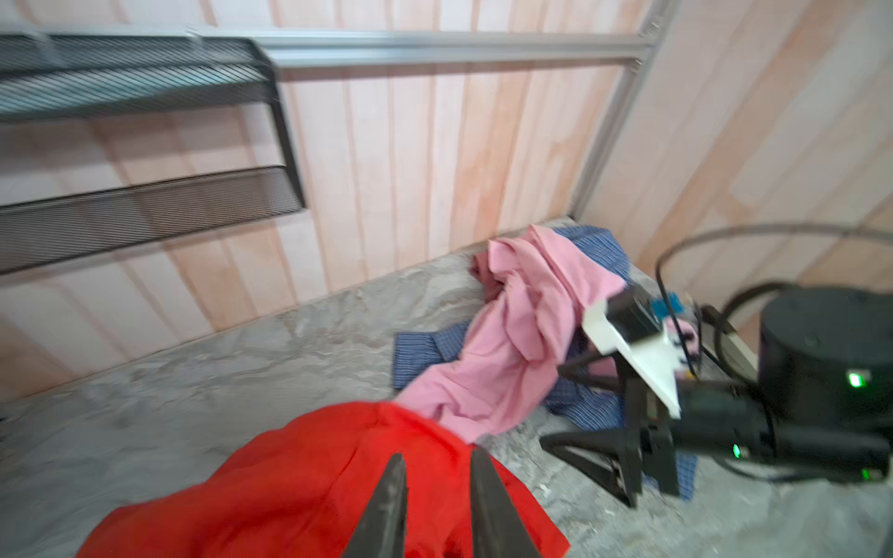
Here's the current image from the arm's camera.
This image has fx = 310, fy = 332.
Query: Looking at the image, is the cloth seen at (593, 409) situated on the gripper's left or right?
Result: right
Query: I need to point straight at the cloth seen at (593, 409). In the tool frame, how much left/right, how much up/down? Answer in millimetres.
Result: right by 216 mm and down by 246 mm
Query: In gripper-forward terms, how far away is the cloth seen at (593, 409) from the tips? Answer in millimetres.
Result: 247 mm
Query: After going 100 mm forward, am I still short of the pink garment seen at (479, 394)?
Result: yep
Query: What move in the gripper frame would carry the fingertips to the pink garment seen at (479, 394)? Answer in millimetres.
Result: right by 63 mm, down by 247 mm and forward by 277 mm
